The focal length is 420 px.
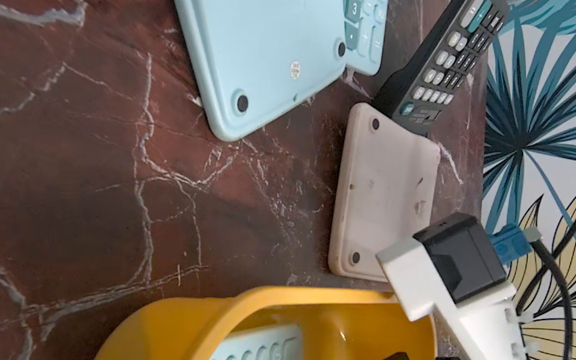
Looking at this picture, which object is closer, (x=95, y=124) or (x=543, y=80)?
(x=95, y=124)

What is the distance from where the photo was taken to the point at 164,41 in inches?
7.55

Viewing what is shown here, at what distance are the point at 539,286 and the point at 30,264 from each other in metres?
0.779

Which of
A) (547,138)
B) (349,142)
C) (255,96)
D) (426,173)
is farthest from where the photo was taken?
(547,138)

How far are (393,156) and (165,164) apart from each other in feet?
0.683

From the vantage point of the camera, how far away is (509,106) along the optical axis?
81.3cm

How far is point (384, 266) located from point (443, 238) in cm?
2.8

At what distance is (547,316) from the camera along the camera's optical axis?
2.316 ft

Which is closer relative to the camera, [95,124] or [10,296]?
[10,296]

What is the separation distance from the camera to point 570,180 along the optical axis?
736 millimetres

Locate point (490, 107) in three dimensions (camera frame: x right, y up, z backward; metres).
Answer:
(0.358, 0.116, -0.830)

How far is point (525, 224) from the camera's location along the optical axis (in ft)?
2.475

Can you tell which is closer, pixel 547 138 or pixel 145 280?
pixel 145 280

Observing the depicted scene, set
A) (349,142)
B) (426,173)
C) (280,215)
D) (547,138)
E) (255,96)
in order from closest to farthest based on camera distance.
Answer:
1. (255,96)
2. (280,215)
3. (349,142)
4. (426,173)
5. (547,138)

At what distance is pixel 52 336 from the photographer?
0.138 m

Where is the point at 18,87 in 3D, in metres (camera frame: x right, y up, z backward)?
(-0.092, 0.029, -0.137)

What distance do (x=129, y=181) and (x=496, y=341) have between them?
0.583 ft

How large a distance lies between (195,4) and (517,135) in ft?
2.449

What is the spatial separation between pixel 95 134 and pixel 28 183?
0.107ft

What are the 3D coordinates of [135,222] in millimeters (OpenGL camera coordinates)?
(-66, -17, -171)

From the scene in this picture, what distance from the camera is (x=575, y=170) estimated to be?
735 mm

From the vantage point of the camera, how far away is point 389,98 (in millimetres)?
368

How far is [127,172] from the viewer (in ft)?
0.557
